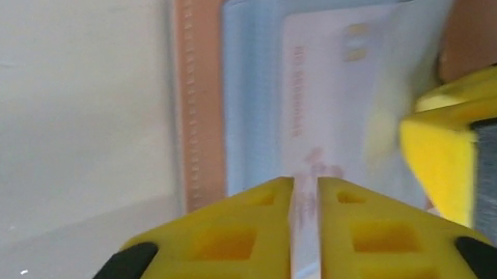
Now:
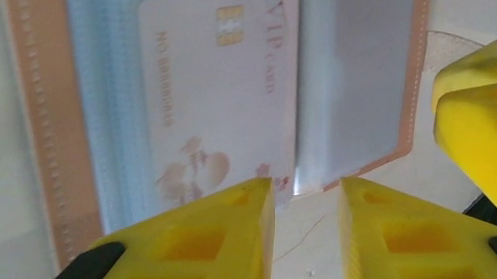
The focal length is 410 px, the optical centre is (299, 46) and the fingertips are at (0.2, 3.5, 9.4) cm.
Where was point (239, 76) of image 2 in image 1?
[361, 92]
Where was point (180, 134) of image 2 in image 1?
[305, 144]
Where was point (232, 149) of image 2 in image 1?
[348, 163]
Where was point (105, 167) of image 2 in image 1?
[237, 167]
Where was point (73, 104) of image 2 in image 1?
[217, 107]
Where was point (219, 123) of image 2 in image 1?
[339, 137]
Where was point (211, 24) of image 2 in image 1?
[340, 40]
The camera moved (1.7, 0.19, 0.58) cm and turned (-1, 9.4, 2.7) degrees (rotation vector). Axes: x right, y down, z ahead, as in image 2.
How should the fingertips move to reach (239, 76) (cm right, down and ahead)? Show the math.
Match in image 1: (361, 92)
Lens distortion: small
With the camera's turn undone = (361, 92) rotated by (1, -9.4, -2.7) degrees = (295, 83)
Disparity in x = 295 − 239 = 56 px
Pixels from centre = 295 − 299 = -4 px
Depth = (focal length × move right − pixels from centre × move ahead) ÷ disparity = (410 × 1.7 − (-4) × 0.58) ÷ 56 = (697 − (-2.32)) ÷ 56 = 699.32 ÷ 56 = 12.5 cm
Right of the camera = (x − centre x) × depth ÷ focal length = (239 − 299) × 12.5 ÷ 410 = -1.8 cm
Down from the camera = (y − centre y) × depth ÷ focal length = (76 − 46) × 12.5 ÷ 410 = 0.9 cm
Offset = (right, down, depth) − fingertips = (-1.8, 0.9, 12.5) − (0.2, 3.5, 9.4) = (-2.0, -2.6, 3.1) cm
Would closing now pinch that exact spot? no
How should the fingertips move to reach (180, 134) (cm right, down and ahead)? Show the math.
Match in image 1: (305, 144)
Lens distortion: small
With the camera's turn undone = (305, 144) rotated by (1, -9.4, -2.7) degrees = (242, 139)
Disparity in x = 242 − 180 = 62 px
Pixels from centre = 242 − 299 = -57 px
Depth = (focal length × move right − pixels from centre × move ahead) ÷ disparity = (410 × 1.7 − (-57) × 0.58) ÷ 62 = (697 − (-33.06)) ÷ 62 = 730.06 ÷ 62 = 11.8 cm
Right of the camera = (x − centre x) × depth ÷ focal length = (180 − 299) × 11.8 ÷ 410 = -3.4 cm
Down from the camera = (y − centre y) × depth ÷ focal length = (134 − 46) × 11.8 ÷ 410 = 2.5 cm
Offset = (right, down, depth) − fingertips = (-3.4, 2.5, 11.8) − (0.2, 3.5, 9.4) = (-3.6, -1.0, 2.4) cm
Would closing now pinch that exact spot? no
